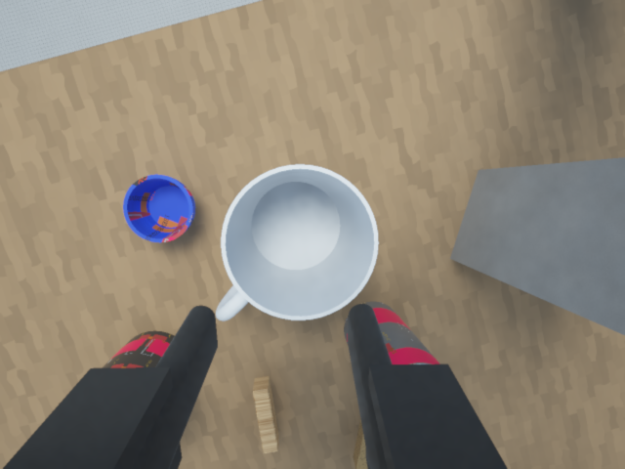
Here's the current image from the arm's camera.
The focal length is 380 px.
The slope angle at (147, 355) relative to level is 90 degrees.
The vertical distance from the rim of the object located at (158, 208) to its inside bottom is 1.2 inches.
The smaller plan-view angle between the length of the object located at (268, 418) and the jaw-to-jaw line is 82 degrees.
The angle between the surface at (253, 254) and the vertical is 6 degrees.
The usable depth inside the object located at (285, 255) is 4.1 inches.
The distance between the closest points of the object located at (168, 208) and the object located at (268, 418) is 5.9 inches.
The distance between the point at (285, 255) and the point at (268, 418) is 5.7 inches.
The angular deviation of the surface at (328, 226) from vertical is 90 degrees.
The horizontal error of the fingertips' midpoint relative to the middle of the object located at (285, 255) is 0.7 inches.
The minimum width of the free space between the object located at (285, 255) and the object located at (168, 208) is 1.5 inches.
